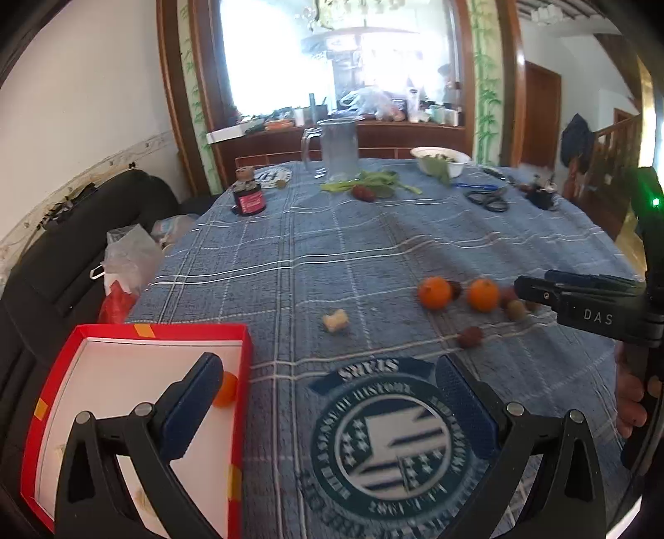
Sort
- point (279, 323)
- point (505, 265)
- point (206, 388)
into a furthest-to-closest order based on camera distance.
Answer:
1. point (505, 265)
2. point (279, 323)
3. point (206, 388)

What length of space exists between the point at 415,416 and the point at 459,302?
136 mm

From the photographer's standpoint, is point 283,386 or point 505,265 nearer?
point 283,386

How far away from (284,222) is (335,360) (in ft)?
0.906

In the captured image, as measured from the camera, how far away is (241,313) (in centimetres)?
26.8

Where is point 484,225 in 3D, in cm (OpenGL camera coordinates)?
(24.6, 8.9, -34.6)

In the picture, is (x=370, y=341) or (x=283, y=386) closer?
(x=283, y=386)

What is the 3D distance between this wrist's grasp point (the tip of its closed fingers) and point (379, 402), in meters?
0.086

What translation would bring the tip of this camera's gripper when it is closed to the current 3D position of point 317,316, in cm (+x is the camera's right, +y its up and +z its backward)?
(-1.2, 0.0, -12.4)

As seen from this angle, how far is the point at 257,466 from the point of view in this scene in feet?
0.469

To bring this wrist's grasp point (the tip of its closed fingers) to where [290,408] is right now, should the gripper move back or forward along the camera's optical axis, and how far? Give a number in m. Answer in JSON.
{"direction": "forward", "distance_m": 0.050}

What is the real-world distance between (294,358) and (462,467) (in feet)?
0.549

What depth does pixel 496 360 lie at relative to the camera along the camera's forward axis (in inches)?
7.40

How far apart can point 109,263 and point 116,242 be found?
0.217 ft

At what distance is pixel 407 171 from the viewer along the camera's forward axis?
22.83 inches

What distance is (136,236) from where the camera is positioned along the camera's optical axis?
63.5cm

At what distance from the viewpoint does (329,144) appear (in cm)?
46.6

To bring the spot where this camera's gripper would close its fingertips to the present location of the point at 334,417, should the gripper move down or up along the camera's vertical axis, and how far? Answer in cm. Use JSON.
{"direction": "down", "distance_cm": 6.7}

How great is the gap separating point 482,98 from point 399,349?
4.089ft

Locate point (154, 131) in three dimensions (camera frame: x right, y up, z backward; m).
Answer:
(-1.080, 0.924, -1.104)

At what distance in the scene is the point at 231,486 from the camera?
4.25 inches

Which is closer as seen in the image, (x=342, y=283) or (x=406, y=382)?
(x=406, y=382)

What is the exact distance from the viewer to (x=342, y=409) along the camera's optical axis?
0.584 ft

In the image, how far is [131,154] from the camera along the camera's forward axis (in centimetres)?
98.7

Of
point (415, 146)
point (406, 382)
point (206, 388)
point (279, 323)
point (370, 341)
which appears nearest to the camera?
point (206, 388)

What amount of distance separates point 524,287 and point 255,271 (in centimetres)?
30.1

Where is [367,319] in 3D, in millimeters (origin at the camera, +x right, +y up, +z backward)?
(37, -38, -246)
